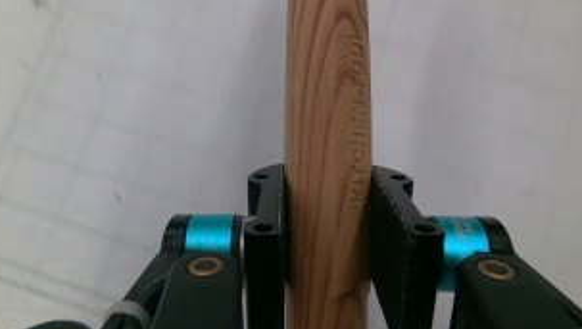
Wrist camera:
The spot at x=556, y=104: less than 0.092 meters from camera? nope
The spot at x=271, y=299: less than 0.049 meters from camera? nope
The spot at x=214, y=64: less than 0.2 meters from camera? yep
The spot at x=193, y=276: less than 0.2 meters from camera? yep
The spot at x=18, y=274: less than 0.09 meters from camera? nope
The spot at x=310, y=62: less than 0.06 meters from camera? nope
